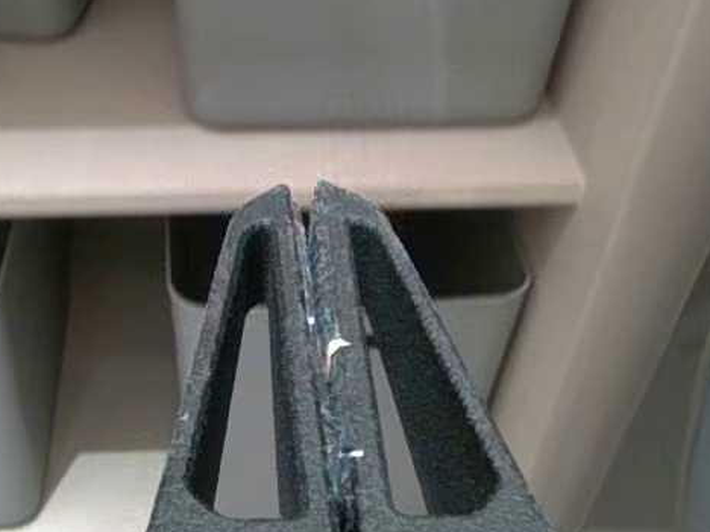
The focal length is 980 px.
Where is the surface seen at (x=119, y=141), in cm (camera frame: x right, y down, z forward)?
(-15.1, -8.0, 61.3)

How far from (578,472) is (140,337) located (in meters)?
0.48

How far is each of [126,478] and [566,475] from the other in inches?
15.86

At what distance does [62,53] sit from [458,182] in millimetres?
293

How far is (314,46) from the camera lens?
1.909 ft

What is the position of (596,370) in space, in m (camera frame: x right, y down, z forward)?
(0.154, 0.068, 0.666)

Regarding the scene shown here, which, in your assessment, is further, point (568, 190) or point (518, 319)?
point (518, 319)

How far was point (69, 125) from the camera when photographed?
2.030 ft

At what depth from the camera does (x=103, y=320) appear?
1.02m

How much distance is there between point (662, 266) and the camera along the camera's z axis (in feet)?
1.95

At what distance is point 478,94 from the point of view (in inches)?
24.71

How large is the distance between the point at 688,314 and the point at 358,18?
242 mm

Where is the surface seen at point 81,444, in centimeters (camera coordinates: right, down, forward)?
(-26.5, 17.2, 92.4)

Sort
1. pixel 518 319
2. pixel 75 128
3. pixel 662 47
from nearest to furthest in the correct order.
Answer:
pixel 662 47 < pixel 75 128 < pixel 518 319

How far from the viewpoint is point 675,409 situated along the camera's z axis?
538 millimetres

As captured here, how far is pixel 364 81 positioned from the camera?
0.61 meters

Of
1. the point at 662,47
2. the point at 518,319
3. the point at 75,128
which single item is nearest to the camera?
the point at 662,47

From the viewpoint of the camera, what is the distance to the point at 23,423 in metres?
0.77

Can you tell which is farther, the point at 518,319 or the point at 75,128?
the point at 518,319

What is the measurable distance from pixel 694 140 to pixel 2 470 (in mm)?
576

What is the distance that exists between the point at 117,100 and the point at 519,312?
0.33 meters

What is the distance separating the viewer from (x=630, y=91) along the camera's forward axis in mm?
556
